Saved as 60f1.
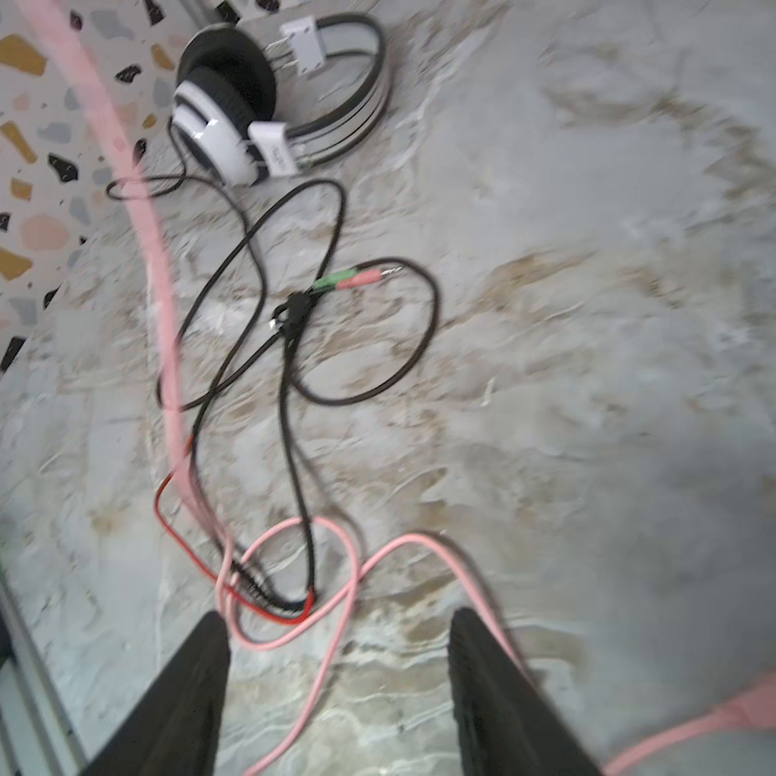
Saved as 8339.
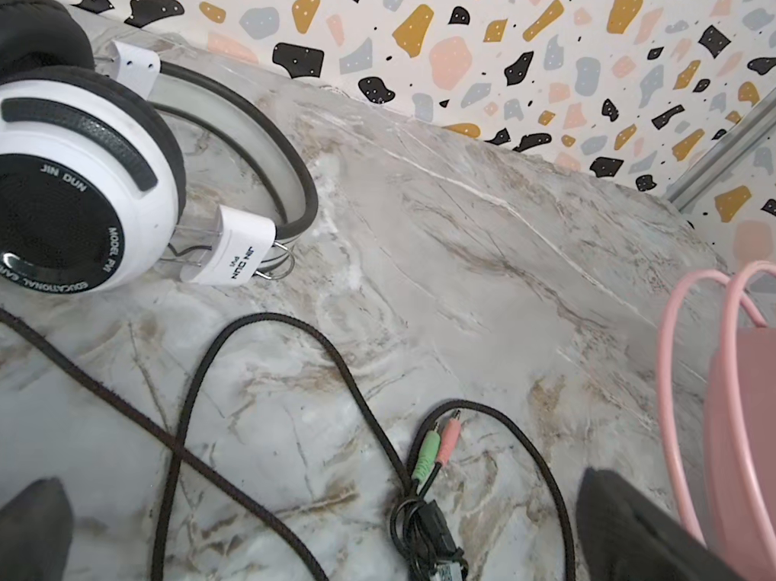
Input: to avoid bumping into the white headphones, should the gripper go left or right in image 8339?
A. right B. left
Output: A. right
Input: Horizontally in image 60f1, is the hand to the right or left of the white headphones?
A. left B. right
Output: B. right
